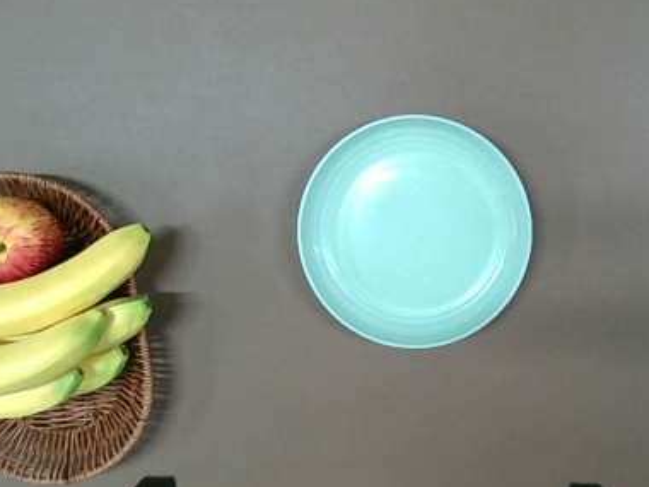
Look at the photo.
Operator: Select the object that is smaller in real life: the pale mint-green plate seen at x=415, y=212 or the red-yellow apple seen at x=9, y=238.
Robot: red-yellow apple
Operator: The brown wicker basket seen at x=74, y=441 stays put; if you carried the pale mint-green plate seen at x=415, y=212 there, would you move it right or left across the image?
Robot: left
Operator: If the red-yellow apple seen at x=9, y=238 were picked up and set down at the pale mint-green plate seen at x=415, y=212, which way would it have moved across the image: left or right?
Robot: right
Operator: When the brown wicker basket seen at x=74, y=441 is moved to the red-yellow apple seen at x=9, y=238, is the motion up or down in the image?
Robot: up
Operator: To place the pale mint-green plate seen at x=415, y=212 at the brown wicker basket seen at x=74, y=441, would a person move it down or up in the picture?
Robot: down
